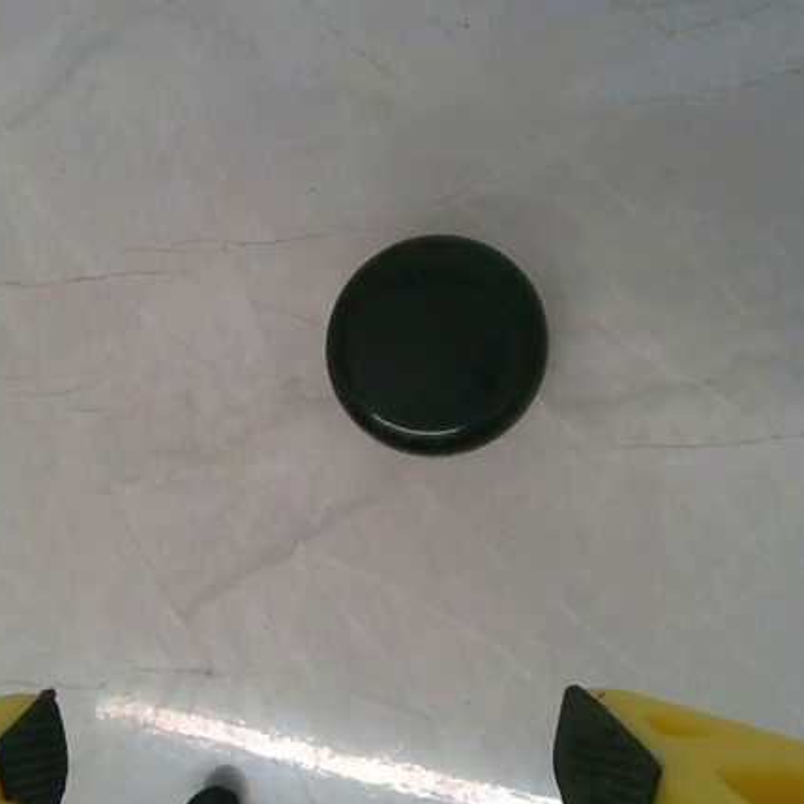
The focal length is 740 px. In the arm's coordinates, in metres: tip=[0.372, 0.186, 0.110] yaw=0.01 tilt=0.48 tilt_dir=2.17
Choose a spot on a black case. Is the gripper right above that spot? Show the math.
Black case: pixel (437, 342)
Where the gripper would land: (414, 567)
Offset right in the image ≈ 0.009 m
Offset up in the image ≈ 0.054 m
Image right, in the arm's axes = (cos(yaw), sin(yaw)) = (cos(0.01), sin(0.01)) = (1.000, 0.010)
Image up, in the arm's axes = (-sin(yaw), cos(yaw)) = (-0.010, 1.000)
Move = offset right × image right + offset up × image up = 0.009 × (1.000, 0.010) + 0.054 × (-0.010, 1.000) = (0.008, 0.054) m
New position = tip + move = (0.372, 0.186) + (0.008, 0.054) = (0.380, 0.240) m
Length of the move = √(0.008² + 0.054²) = 0.055 m
Lined up (within 0.02 m)? 0.055 ≥ 0.02, so no
